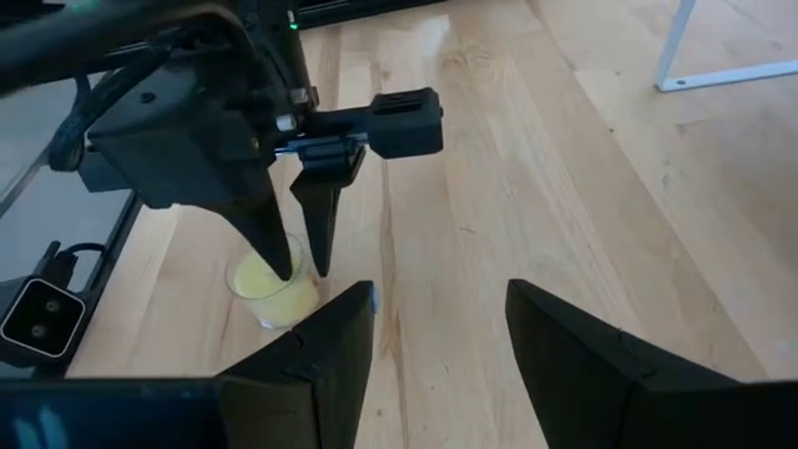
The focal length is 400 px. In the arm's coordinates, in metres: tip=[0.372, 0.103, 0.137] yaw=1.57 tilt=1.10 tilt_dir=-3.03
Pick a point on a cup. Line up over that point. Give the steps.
Cup: pixel (281, 301)
Spot straight below the gripper: (476, 434)
Offset right in the picture ~ -0.112 m
Offset up in the picture ~ 0.075 m
Picture right, in the arm's axes = (cos(yaw), sin(yaw)) = (cos(1.57), sin(1.57)) = (0.001, 1.000)
Picture up, in the arm's axes = (-sin(yaw), cos(yaw)) = (-1.000, 0.001)
Move = offset right * picture right + offset up * picture up = -0.112 * (0.001, 1.000) + 0.075 * (-1.000, 0.001) = (-0.075, -0.112) m
Goal = tip + move = (0.372, 0.103) + (-0.075, -0.112) = (0.297, -0.009) m
Length of the move = sqrt((-0.075)**2 + (-0.112)**2) = 0.135 m
Lined up before the move (within 0.02 m)? 0.135 >= 0.02, so no
